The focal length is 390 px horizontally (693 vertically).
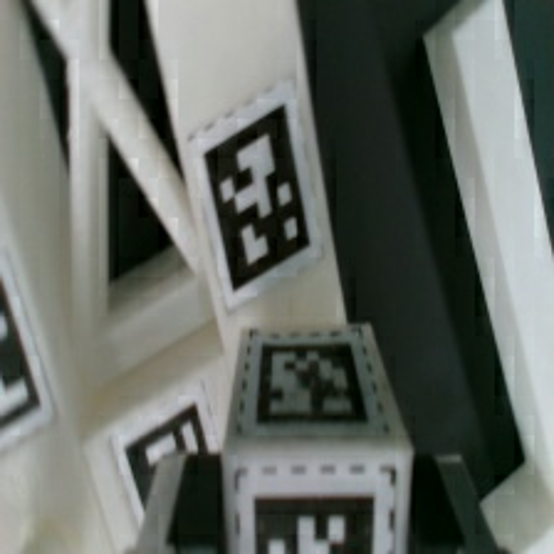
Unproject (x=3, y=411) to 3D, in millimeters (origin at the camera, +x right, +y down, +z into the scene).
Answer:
(-80, 23, 113)

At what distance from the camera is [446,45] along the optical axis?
0.166 metres

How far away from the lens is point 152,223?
191 mm

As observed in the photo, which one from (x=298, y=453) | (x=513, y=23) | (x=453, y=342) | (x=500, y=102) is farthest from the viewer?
(x=453, y=342)

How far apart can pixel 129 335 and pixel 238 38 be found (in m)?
0.062

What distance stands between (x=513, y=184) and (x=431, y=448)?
96 millimetres

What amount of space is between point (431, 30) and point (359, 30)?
33 millimetres

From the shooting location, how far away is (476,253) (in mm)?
196

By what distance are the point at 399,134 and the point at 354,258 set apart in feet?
0.133

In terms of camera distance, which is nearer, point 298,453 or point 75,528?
point 298,453

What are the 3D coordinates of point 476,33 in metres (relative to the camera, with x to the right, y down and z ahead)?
(0.078, -0.054, 0.158)

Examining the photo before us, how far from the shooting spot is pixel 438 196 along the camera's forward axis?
19.8cm

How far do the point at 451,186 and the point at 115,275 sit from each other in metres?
0.169

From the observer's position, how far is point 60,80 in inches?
6.83

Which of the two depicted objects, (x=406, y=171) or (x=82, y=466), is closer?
(x=82, y=466)

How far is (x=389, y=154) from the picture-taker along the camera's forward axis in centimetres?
19.3

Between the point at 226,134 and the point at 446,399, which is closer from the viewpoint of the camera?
the point at 226,134

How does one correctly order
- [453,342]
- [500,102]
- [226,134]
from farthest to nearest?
[453,342] → [500,102] → [226,134]

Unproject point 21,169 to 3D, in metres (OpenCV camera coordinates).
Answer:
(-0.075, -0.017, 0.112)

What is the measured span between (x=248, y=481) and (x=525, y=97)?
0.620ft

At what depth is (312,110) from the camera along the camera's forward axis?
0.188 m

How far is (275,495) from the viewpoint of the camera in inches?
2.66

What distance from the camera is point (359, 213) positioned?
0.647 feet
